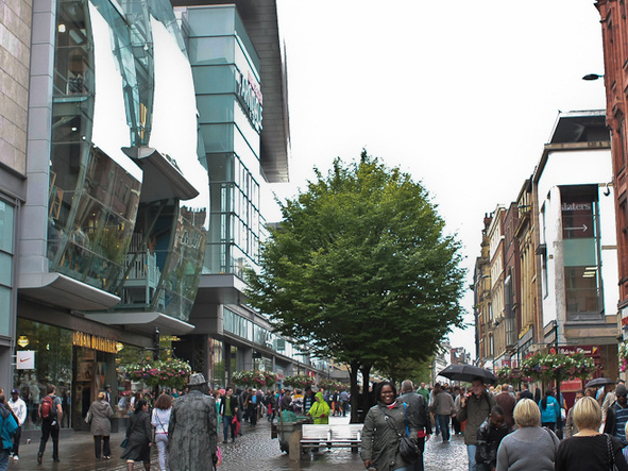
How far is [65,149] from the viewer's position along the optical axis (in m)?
31.3

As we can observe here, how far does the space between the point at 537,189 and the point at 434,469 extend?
47.2 meters

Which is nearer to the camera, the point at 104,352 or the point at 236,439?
the point at 236,439

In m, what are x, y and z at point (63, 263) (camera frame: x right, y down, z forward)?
(-8.27, 0.91, 31.52)

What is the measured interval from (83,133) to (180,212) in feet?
46.0

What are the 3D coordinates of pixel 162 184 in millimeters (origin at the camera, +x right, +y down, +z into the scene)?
(-6841, -2296, 43046)

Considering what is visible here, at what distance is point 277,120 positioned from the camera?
77.3m

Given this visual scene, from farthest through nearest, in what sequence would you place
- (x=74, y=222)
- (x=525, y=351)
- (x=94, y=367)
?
(x=525, y=351) → (x=94, y=367) → (x=74, y=222)

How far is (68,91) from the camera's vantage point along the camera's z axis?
31641 mm

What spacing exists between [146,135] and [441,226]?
12.2 metres

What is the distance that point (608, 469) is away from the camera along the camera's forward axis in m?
6.61

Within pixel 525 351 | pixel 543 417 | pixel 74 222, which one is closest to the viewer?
pixel 543 417

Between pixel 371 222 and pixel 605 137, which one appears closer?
pixel 371 222

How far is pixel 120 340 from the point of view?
44556 millimetres

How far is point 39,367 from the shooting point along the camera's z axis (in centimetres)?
3431

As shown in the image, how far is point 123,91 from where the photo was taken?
117 feet

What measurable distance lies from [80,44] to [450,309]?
52.7ft

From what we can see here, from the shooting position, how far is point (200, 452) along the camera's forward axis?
1139cm

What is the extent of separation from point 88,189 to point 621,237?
20458mm

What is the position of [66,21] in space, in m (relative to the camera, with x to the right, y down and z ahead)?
(-8.28, -7.14, 32.01)

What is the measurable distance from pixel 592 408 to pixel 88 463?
18.1 meters

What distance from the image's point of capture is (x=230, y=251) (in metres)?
56.6

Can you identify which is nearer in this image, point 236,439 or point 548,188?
point 236,439
